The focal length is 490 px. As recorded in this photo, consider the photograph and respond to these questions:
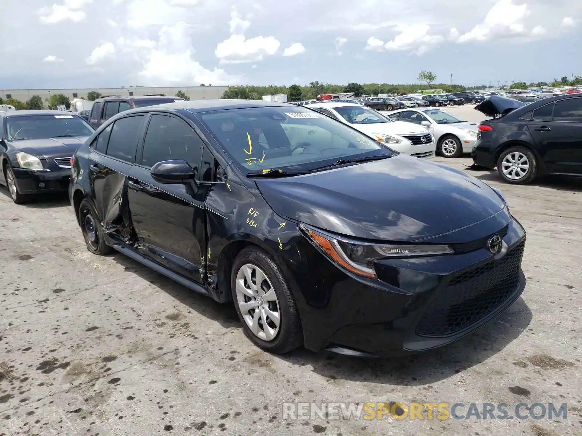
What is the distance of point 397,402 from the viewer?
2.71m

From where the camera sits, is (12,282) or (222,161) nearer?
(222,161)

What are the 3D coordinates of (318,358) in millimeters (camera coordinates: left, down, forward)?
(-178, 925, 3213)

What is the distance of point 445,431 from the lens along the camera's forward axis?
2.46m

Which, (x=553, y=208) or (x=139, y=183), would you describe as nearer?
(x=139, y=183)

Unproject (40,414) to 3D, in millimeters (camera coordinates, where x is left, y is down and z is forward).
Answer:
(1431, 1122, 2793)

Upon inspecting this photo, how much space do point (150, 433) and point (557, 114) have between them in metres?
8.04

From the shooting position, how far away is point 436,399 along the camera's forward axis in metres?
2.71

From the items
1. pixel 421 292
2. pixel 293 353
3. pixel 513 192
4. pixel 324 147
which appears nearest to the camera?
pixel 421 292

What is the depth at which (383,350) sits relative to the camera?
108 inches

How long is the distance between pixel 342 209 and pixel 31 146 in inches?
297

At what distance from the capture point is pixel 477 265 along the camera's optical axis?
2.82m

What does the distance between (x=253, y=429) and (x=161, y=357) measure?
1.06 m

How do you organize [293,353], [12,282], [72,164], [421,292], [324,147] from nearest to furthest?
[421,292] → [293,353] → [324,147] → [12,282] → [72,164]

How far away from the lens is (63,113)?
32.4ft

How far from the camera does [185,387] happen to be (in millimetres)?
2965

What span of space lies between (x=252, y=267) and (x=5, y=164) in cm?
768

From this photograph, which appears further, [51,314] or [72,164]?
[72,164]

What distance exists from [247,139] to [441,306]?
192 centimetres

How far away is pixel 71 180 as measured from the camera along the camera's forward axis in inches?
233

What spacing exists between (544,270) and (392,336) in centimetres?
254

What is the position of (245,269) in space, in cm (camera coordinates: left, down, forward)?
(30, 34, 325)

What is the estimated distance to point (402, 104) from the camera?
2055 inches
